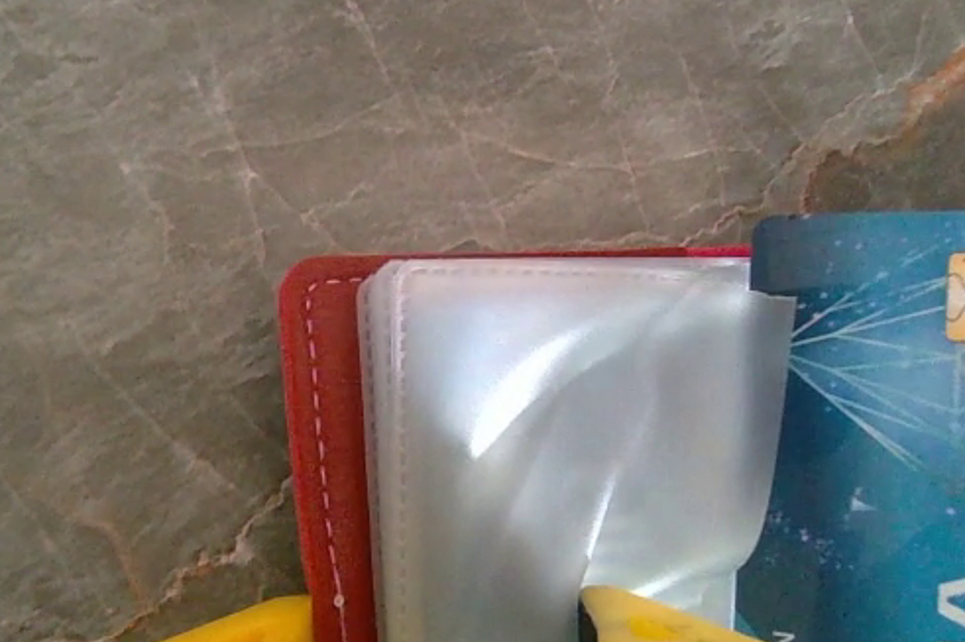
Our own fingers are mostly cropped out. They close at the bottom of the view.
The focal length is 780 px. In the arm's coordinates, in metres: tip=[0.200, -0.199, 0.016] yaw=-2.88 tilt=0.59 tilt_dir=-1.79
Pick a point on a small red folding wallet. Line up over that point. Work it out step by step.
Small red folding wallet: at (321, 464)
Where the gripper would land: (458, 633)
Gap right in the picture ~ -0.016 m
Gap up in the picture ~ 0.021 m
Picture right, in the arm's axes = (cos(yaw), sin(yaw)) = (cos(-2.88), sin(-2.88)) = (-0.966, -0.259)
Picture up, in the arm's axes = (-sin(yaw), cos(yaw)) = (0.259, -0.966)
Move = gap right * picture right + gap up * picture up = -0.016 * (-0.966, -0.259) + 0.021 * (0.259, -0.966) = (0.021, -0.016) m
Target = tip + move = (0.200, -0.199) + (0.021, -0.016) = (0.221, -0.215) m
Distance to move = sqrt(0.021**2 + (-0.016)**2) = 0.026 m
Lined up to begin with (within 0.02 m)? 0.026 >= 0.02, so no
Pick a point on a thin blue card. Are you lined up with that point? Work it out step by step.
Thin blue card: at (891, 503)
Where the gripper would land: (458, 633)
Gap right in the picture ~ 0.052 m
Gap up in the picture ~ 0.014 m
Picture right, in the arm's axes = (cos(yaw), sin(yaw)) = (cos(-2.88), sin(-2.88)) = (-0.966, -0.259)
Picture up, in the arm's axes = (-sin(yaw), cos(yaw)) = (0.259, -0.966)
Move = gap right * picture right + gap up * picture up = 0.052 * (-0.966, -0.259) + 0.014 * (0.259, -0.966) = (-0.047, -0.027) m
Target = tip + move = (0.200, -0.199) + (-0.047, -0.027) = (0.153, -0.226) m
Distance to move = sqrt((-0.047)**2 + (-0.027)**2) = 0.054 m
Lined up (within 0.02 m)? 0.054 >= 0.02, so no
